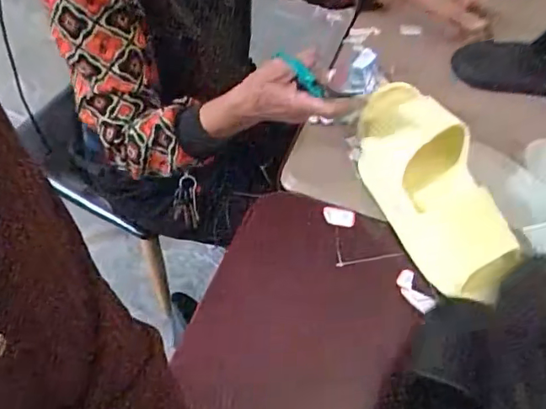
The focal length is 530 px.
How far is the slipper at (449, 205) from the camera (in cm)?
64.2
